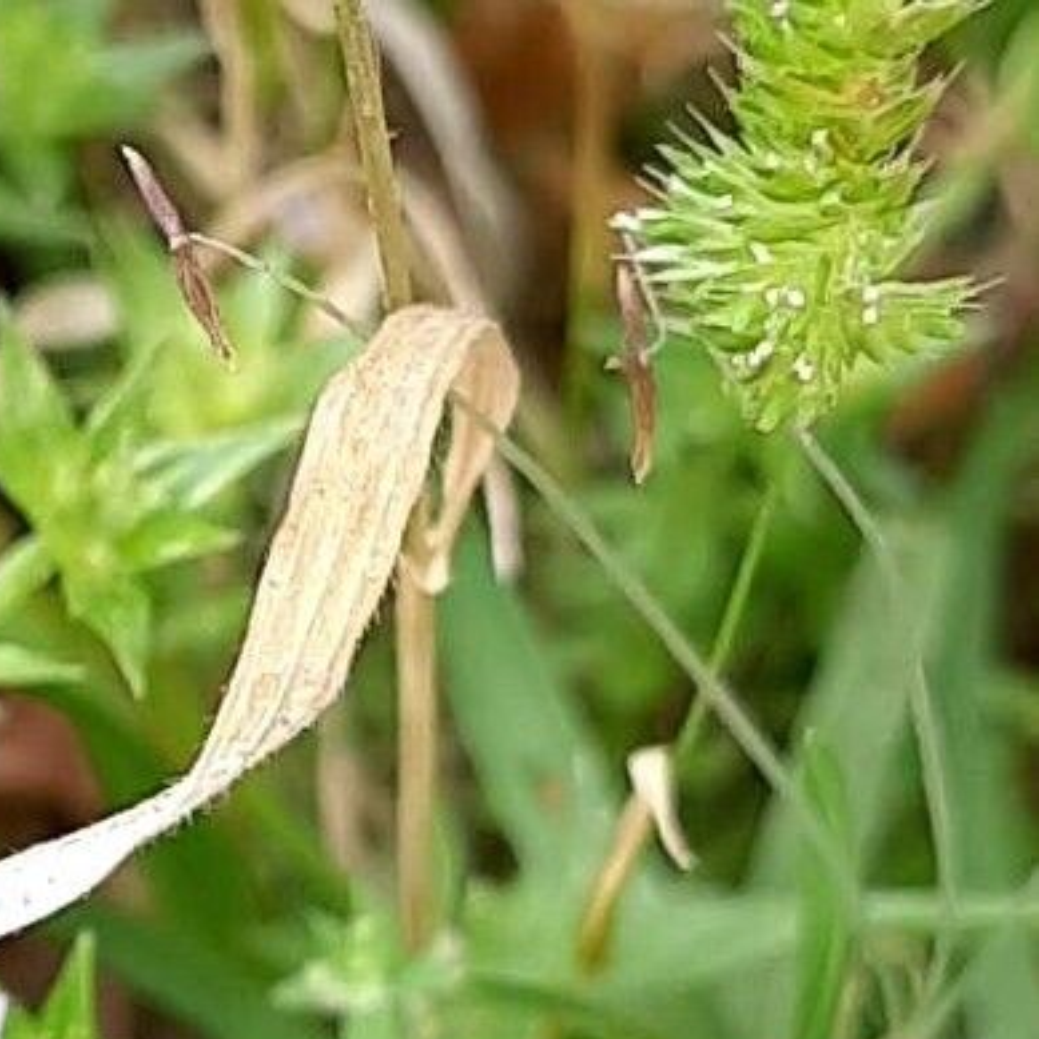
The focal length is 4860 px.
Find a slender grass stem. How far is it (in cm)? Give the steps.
Pixel: (917, 690)
Opposite edges: (805, 428), (938, 989)
Size in pixels = √((938 - 805)² + (989 - 428)²) = 577 px
Actual size ≈ 2.1 cm
Depth = focal length × actual size / size in pixels = 4860 × 2.1 / 577 = 17.7 cm
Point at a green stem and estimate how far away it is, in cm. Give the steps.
Pixel: (727, 623)
Opposite edges: (679, 765), (775, 482)
Size in pixels = √((775 - 679)² + (765 - 482)²) = 299 px
Actual size ≈ 1.1 cm
Depth = focal length × actual size / size in pixels = 4860 × 1.1 / 299 = 17.9 cm
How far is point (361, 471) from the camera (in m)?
0.16
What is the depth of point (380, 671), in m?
0.22
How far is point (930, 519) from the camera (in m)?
0.22
